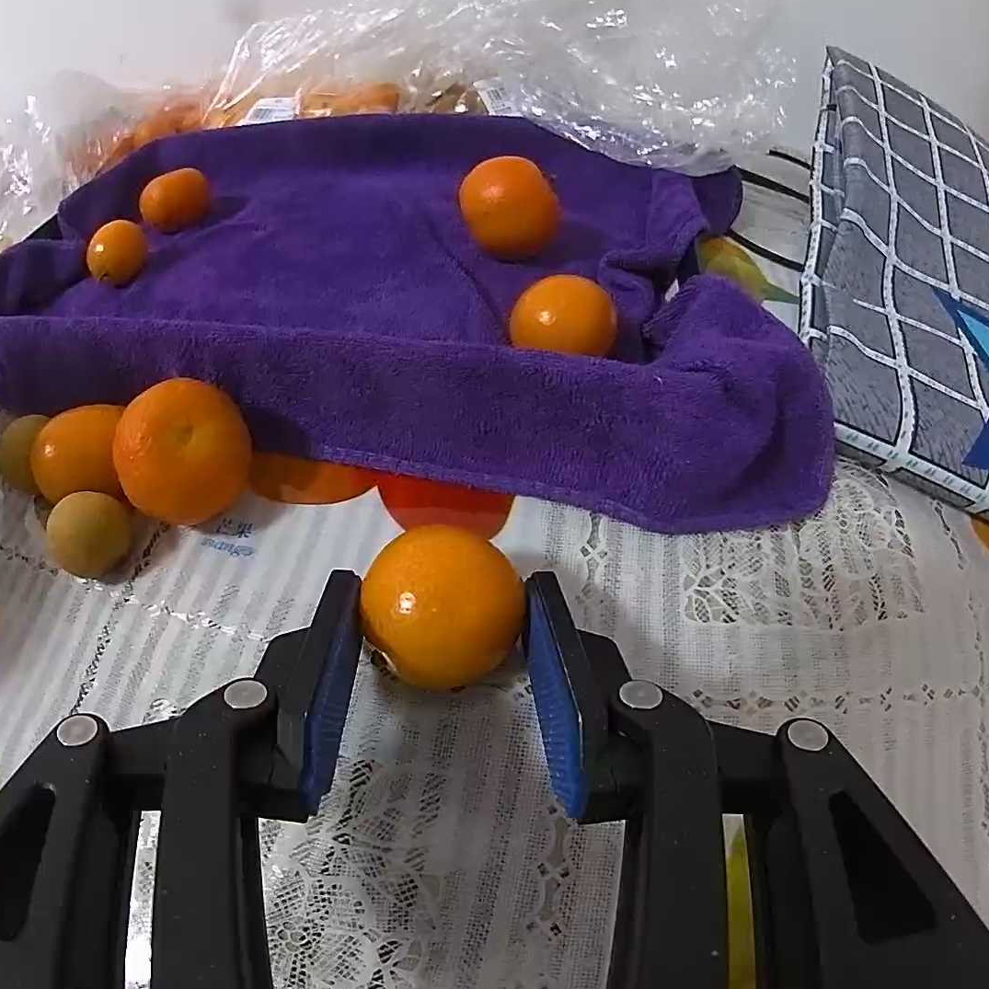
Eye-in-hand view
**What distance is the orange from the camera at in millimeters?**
103 mm

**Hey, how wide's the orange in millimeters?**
32 mm

